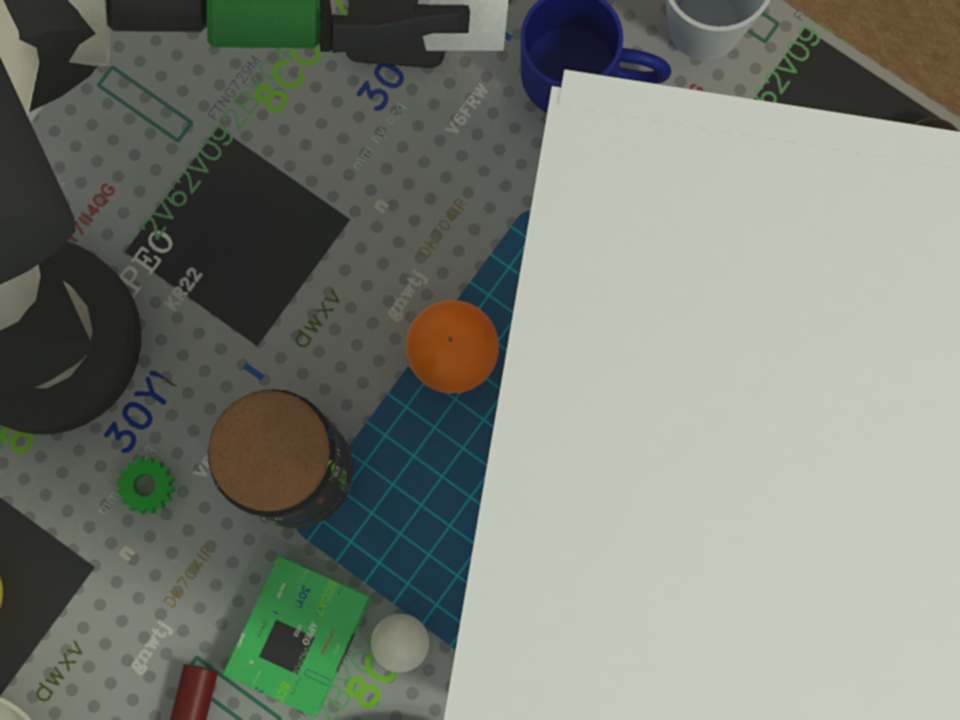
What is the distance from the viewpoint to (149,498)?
132.7 cm

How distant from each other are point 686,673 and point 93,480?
764 millimetres

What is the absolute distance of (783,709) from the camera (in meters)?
0.66

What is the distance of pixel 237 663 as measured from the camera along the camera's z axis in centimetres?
129.4

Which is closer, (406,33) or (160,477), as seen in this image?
(406,33)

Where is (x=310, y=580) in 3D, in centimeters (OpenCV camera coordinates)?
(-11.6, 15.1, 130.1)

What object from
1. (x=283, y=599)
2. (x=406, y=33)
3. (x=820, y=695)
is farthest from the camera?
(x=283, y=599)

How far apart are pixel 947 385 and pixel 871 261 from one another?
5.2 cm

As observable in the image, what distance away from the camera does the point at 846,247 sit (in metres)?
0.68

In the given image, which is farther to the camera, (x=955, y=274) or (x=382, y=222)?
(x=382, y=222)

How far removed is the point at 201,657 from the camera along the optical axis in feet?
4.34

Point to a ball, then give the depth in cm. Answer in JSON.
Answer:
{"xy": [400, 643], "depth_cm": 127.9}

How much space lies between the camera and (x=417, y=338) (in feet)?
4.25

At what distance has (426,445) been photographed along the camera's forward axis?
1338 mm

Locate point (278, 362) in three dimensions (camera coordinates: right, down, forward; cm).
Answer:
(-14.4, 0.2, 135.1)

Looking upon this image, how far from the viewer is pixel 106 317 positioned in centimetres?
132.3

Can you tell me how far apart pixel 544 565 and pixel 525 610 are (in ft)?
0.06

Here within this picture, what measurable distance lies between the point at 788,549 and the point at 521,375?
0.11 meters

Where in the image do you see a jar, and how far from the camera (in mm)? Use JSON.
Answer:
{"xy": [280, 459], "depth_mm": 1187}
